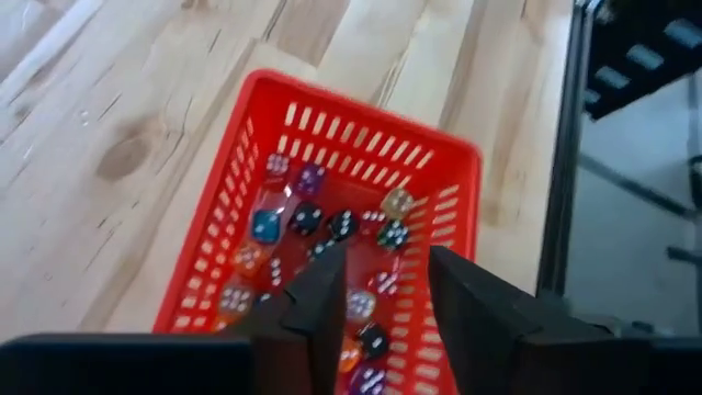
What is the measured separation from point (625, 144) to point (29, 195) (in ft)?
6.749

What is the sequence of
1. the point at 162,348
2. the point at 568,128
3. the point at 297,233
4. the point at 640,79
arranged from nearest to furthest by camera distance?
1. the point at 162,348
2. the point at 297,233
3. the point at 568,128
4. the point at 640,79

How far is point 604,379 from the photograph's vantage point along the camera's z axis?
39 millimetres

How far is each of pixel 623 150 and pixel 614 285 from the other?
0.653 metres

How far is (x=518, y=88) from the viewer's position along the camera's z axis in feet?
0.912

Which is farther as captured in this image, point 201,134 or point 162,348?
point 201,134

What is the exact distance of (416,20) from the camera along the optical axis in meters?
0.265

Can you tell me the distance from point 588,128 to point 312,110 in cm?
180.2

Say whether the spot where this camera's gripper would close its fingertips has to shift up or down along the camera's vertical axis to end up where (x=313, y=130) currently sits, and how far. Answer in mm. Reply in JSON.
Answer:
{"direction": "up", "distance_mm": 54}

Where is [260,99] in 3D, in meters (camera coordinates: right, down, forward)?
(-0.041, -0.045, 0.156)

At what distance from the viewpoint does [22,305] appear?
151 millimetres

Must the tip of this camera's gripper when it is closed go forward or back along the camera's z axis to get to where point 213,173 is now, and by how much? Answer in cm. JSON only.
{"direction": "forward", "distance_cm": 2.3}

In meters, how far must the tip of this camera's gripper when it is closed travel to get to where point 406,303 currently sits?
0.082

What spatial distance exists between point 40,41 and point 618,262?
1.761 metres

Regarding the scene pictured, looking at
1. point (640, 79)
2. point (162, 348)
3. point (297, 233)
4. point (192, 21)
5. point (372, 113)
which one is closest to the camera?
point (162, 348)

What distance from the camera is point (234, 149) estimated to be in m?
0.142

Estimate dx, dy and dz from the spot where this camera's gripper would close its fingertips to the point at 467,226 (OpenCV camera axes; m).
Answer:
(0.041, -0.007, 0.050)

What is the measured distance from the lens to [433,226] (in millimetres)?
183

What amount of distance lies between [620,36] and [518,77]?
0.943 feet

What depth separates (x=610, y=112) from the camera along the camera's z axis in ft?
1.808

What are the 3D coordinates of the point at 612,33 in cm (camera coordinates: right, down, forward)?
(32.9, -21.2, 44.6)

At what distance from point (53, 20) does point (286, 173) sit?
14.9 cm

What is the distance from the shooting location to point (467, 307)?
7.5 centimetres

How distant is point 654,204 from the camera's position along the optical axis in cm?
157.4

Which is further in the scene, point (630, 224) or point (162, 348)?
point (630, 224)

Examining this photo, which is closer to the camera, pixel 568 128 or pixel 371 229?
pixel 371 229

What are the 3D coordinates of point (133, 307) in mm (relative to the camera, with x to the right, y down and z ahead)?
(-102, 50, 163)
